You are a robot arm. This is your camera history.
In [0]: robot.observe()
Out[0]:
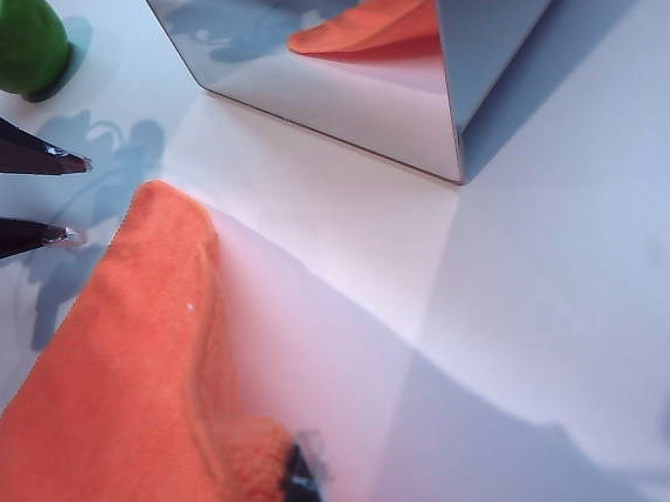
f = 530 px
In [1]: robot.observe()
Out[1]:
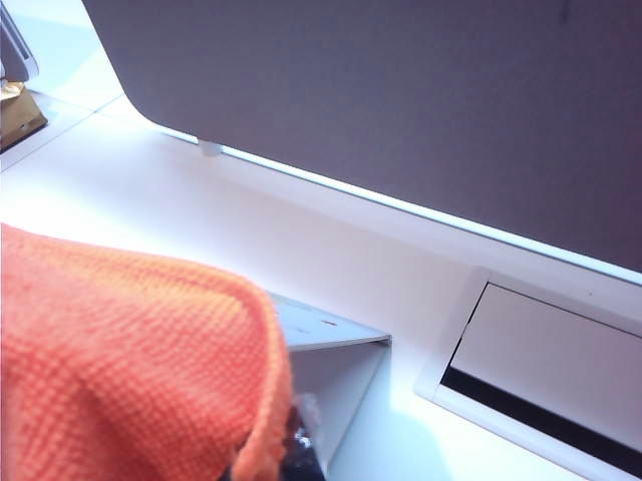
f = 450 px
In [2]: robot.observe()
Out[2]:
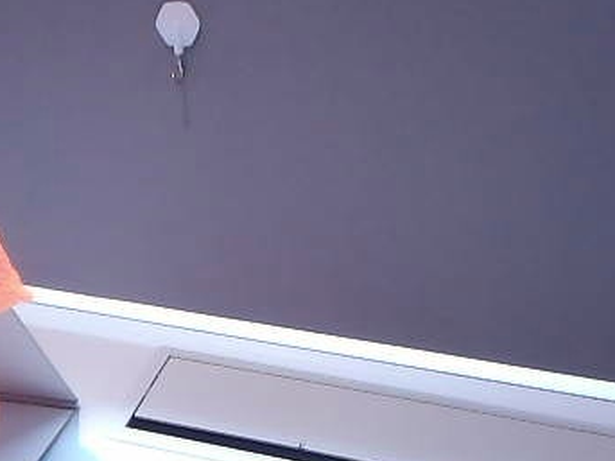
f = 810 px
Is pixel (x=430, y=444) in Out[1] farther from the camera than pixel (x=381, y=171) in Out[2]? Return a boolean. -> false
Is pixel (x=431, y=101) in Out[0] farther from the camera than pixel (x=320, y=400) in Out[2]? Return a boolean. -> false
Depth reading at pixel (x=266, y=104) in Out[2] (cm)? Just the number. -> 57.3
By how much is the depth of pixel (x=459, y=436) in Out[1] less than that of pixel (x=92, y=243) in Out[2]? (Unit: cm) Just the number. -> 37.8
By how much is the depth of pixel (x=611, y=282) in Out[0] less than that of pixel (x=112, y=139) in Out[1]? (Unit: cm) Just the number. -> 32.9
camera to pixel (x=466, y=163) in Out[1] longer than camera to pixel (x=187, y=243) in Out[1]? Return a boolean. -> false
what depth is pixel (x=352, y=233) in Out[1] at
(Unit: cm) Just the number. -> 39.6
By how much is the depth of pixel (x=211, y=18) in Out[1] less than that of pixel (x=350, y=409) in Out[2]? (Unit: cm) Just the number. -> 24.0
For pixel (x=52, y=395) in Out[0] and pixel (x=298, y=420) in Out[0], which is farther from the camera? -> pixel (x=52, y=395) in Out[0]
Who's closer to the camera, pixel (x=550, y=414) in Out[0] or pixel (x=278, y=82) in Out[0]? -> pixel (x=550, y=414) in Out[0]
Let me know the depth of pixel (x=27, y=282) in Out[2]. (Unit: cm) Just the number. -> 67.9
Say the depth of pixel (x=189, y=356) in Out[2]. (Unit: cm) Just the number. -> 64.2
